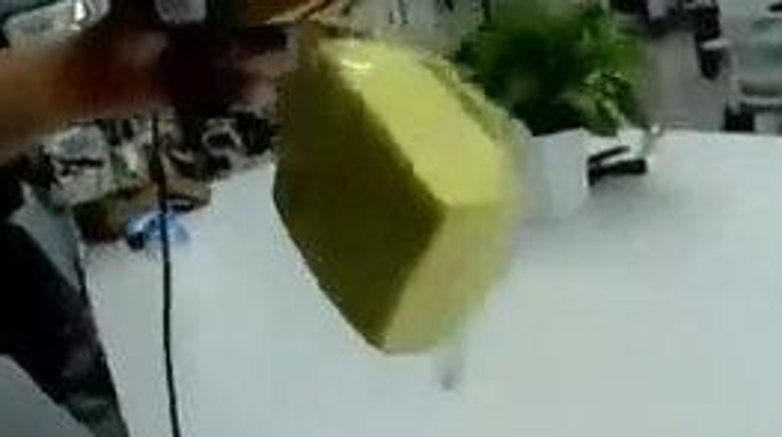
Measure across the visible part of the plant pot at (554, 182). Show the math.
True size ≈ 12.0 cm
Edge pixels: (554, 135), (554, 218)
Size in pixels = 218 - 135 = 83 px
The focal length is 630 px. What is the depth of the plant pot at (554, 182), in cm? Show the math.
Distance from the camera = focal length · true size / size in pixels = 630 · 12.0 / 83 = 91.1 cm
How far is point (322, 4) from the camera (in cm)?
20.6
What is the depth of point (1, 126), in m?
0.310
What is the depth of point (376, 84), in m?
0.181
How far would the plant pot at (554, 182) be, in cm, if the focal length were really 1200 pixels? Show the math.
Distance from the camera = focal length · true size / size in pixels = 1200 · 12.0 / 83 = 173.5 cm
